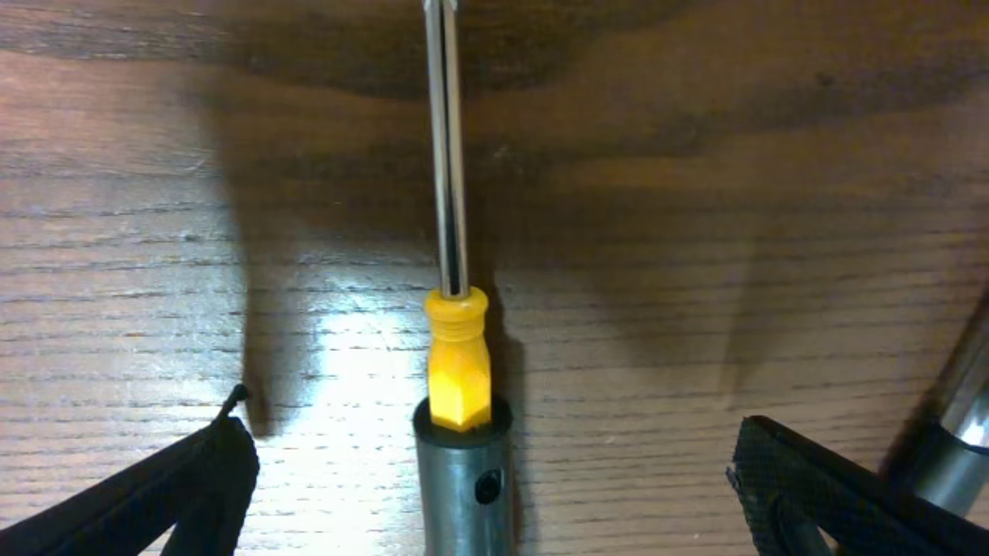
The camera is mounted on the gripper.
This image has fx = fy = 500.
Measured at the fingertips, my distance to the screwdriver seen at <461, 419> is 0.6 inches.
